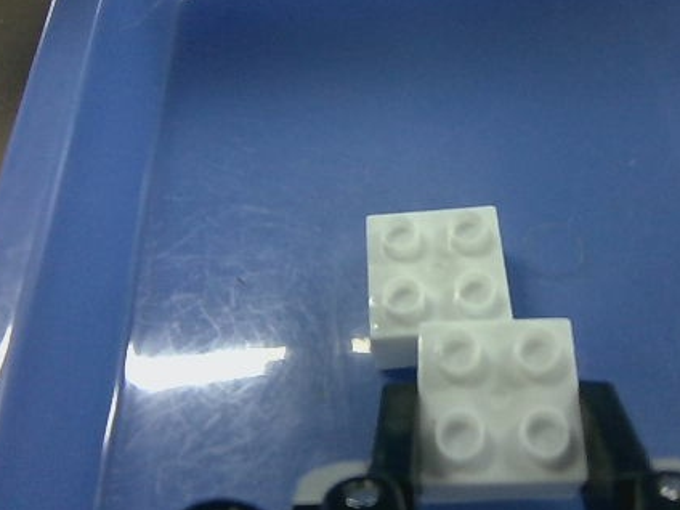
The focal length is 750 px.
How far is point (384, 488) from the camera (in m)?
0.115
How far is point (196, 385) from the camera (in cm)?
17.9
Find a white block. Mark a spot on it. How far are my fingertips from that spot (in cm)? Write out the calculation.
Where the fingertips would meet: at (497, 429), depth ≈ 16.0 cm
White block: at (433, 260), depth ≈ 17.6 cm
Ahead = object depth - fingertip depth = 17.6 - 16.0 = 1.6 cm
Right of the fingertips ≈ -1.4 cm
Down from the fingertips ≈ -3.4 cm
Straight-line distance = sqrt(ahead^2 + right^2 + down^2) = sqrt(1.6^2 + (-1.4)^2 + (-3.4)^2) = 4.0 cm
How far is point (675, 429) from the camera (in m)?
0.172
